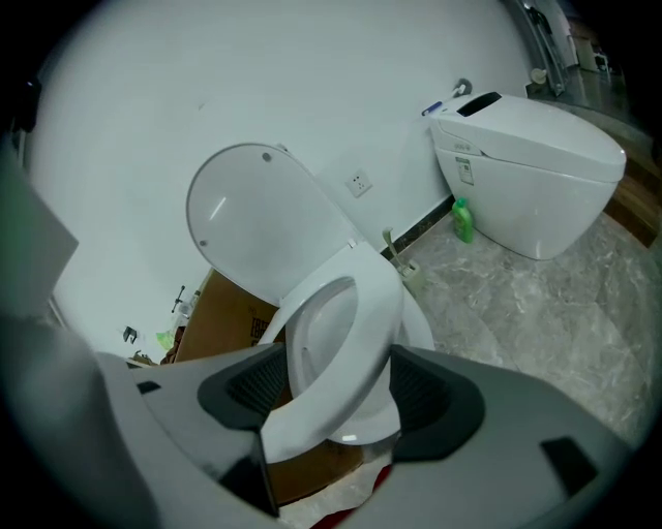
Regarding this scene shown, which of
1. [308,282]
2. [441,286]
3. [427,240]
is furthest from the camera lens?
[427,240]

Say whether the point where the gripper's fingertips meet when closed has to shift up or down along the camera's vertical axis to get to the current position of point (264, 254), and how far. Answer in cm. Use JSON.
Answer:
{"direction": "up", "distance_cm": 8.5}

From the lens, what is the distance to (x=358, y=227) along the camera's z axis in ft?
2.236

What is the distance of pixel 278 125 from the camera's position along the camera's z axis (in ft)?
1.281

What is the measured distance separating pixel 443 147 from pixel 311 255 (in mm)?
619

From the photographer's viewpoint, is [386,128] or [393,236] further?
[393,236]

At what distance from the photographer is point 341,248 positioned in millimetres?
424

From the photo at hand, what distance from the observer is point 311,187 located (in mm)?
323

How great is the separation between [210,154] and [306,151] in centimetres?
33.5

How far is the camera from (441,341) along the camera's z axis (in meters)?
0.474

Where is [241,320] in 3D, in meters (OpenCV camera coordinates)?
(-0.303, 0.181, 0.462)

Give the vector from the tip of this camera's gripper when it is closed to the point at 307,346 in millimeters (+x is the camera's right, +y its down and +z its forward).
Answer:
(-67, 183, 322)

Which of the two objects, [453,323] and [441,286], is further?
[441,286]

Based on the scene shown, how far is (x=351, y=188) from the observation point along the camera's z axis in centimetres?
57.5

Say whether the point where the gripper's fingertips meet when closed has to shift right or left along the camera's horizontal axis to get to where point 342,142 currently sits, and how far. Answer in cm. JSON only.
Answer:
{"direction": "right", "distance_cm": 4.3}

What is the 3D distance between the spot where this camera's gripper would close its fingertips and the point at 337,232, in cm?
32.2

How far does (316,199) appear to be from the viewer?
13.37 inches

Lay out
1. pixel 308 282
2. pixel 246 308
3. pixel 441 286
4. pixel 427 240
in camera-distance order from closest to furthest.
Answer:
pixel 308 282
pixel 246 308
pixel 441 286
pixel 427 240

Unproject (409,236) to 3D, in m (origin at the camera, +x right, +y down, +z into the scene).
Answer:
(0.403, -0.162, 0.770)

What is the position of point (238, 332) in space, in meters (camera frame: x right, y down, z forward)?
(-0.295, 0.206, 0.425)

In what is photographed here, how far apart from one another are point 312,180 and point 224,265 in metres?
0.323

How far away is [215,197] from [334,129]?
0.441m

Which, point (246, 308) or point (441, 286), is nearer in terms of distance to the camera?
point (246, 308)

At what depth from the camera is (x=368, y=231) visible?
2.314ft

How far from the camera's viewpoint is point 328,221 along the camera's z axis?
1.228ft

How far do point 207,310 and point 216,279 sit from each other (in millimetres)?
131

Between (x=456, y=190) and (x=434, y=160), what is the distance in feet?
0.579
